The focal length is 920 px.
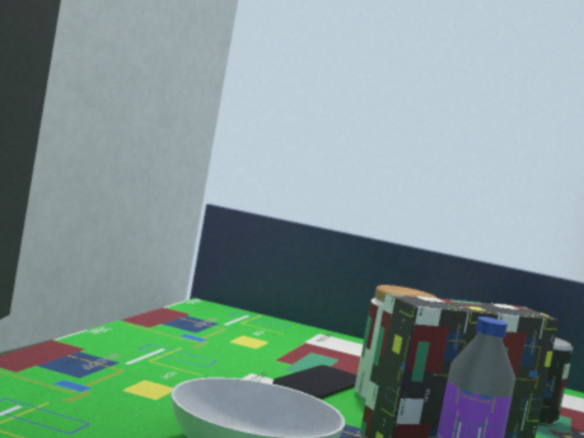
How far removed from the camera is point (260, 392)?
0.997 metres

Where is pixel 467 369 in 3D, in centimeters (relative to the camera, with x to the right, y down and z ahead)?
(17.5, 15.0, 91.8)

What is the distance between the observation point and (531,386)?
3.546 ft

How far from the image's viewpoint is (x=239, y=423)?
974 mm

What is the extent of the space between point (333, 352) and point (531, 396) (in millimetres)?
414

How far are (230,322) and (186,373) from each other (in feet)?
1.138

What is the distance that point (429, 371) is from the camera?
3.317 feet

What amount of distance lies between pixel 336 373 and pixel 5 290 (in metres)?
0.515

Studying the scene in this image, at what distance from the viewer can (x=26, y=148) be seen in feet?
2.950

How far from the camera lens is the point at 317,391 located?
116.6 cm

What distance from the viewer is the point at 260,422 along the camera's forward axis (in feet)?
3.215

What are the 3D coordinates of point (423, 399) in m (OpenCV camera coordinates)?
(0.144, 0.198, 1.013)

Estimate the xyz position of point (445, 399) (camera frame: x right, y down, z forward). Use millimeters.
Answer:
(157, 183, 940)

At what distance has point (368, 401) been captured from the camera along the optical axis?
105.0 cm

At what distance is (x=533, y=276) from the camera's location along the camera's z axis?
149.2cm
